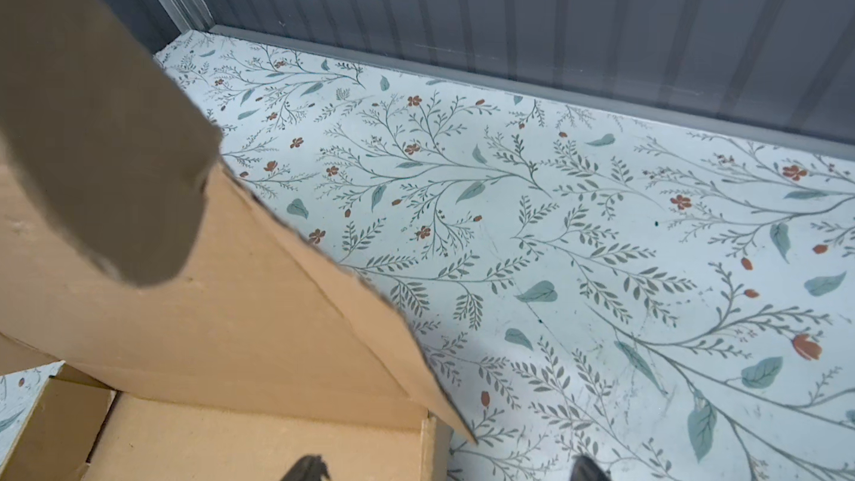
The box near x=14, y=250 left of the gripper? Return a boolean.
true
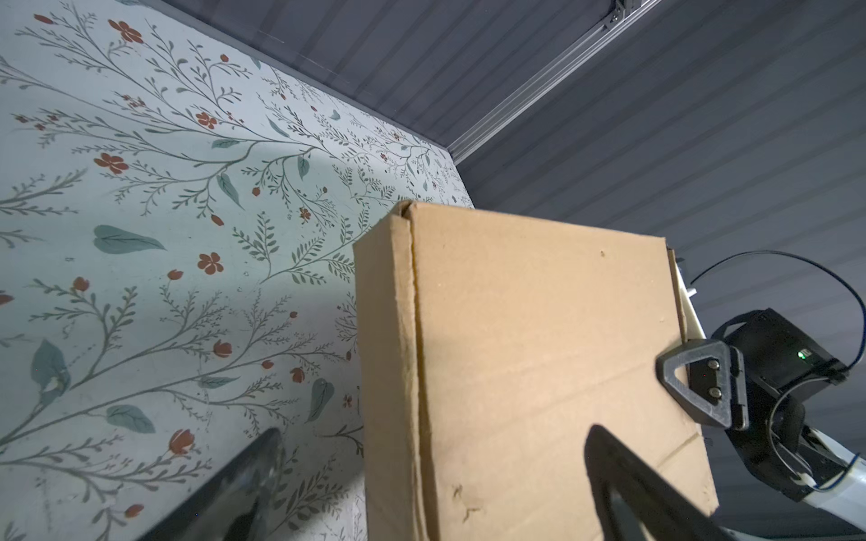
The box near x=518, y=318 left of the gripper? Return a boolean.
false
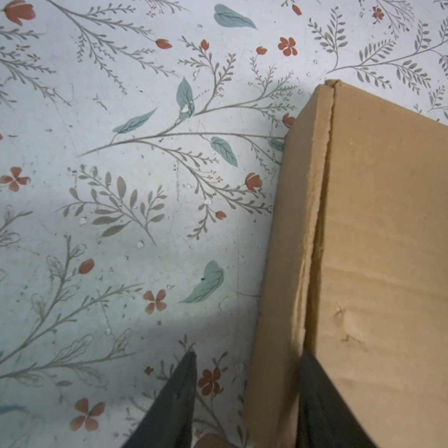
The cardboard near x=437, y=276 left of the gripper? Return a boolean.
false
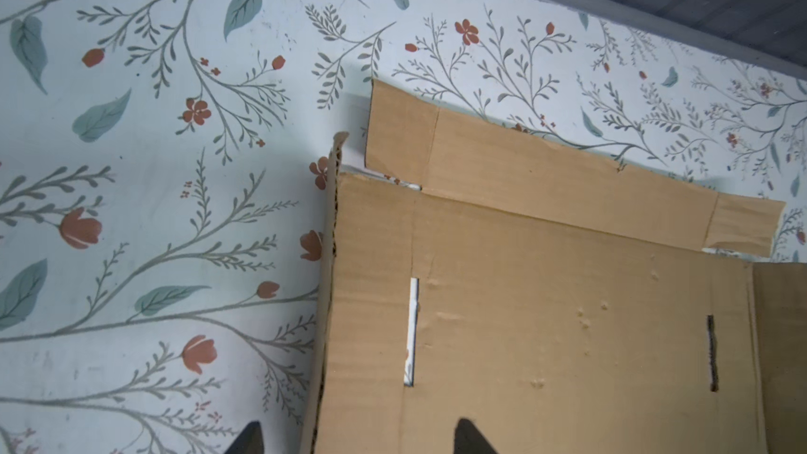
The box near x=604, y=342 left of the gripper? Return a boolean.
false
